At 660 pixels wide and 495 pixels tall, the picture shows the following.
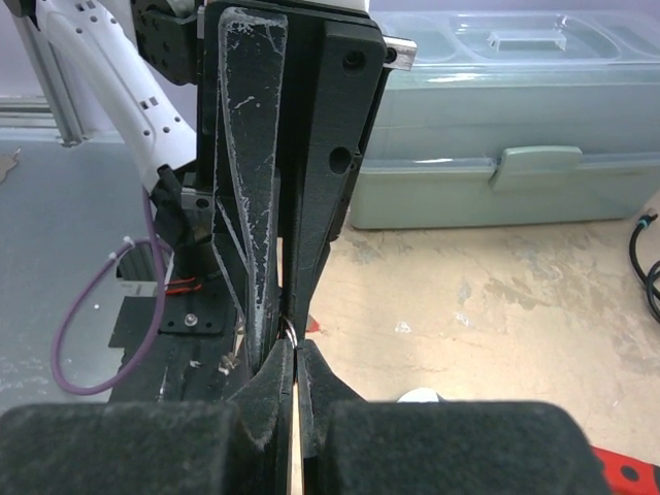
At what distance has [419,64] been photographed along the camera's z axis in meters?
0.457

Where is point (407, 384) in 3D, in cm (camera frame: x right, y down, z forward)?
(7.7, 13.6, 44.8)

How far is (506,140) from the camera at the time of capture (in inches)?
20.01

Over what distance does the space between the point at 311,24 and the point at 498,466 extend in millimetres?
148

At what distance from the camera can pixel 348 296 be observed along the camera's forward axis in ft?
1.708

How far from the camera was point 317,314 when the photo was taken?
1.642ft

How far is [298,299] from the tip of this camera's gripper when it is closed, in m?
0.013

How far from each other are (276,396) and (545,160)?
50.9 cm

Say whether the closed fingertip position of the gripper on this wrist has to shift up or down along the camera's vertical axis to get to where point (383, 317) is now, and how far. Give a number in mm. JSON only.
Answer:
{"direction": "down", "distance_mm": 49}

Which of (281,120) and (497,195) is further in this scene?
(497,195)

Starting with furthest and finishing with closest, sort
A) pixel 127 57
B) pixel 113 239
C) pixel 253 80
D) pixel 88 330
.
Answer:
pixel 113 239 → pixel 88 330 → pixel 127 57 → pixel 253 80

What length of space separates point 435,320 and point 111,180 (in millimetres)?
485

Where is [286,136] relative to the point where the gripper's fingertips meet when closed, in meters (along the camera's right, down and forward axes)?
(-0.005, -0.069, 0.018)

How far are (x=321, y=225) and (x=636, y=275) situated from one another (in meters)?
0.564

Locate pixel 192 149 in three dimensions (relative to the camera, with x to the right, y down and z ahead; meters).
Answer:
(-0.133, -0.095, 0.425)

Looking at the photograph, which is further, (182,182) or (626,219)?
(626,219)

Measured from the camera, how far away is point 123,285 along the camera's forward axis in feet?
1.646

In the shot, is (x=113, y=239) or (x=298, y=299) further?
(x=113, y=239)

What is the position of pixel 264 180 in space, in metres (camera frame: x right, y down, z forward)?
(-0.023, -0.023, 0.153)

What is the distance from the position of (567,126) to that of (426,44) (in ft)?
0.589

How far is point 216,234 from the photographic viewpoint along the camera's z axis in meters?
0.200

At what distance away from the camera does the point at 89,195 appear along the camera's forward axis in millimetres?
606

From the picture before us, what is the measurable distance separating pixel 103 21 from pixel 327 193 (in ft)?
1.239

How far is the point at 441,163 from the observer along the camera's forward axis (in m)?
0.514

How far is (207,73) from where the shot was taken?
0.158 m

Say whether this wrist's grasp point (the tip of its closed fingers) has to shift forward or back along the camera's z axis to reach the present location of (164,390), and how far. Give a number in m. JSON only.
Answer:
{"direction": "forward", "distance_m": 0.272}

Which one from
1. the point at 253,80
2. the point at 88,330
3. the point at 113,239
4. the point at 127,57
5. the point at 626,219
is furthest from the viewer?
the point at 626,219
